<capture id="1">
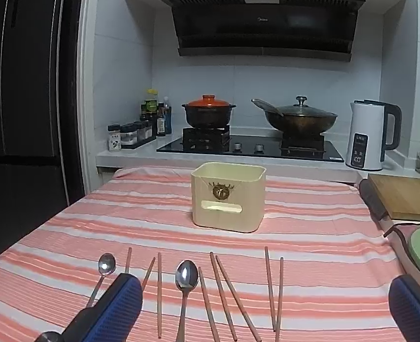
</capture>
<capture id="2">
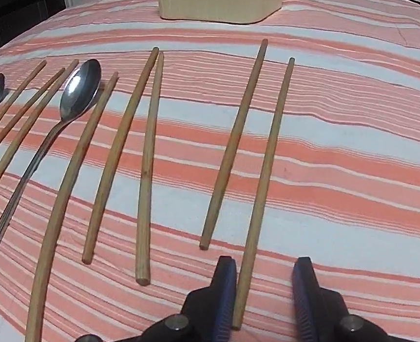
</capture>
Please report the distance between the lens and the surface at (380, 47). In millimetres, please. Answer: I'd say 277 mm.
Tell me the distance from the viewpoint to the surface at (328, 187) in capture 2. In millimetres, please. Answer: Somewhere near 150 mm.
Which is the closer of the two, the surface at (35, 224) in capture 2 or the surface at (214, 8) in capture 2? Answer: That would be the surface at (35, 224) in capture 2.
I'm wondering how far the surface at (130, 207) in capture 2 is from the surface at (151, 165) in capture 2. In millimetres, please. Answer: Roughly 30 mm.
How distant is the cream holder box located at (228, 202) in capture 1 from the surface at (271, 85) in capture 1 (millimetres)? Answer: Best guess: 1033 mm.
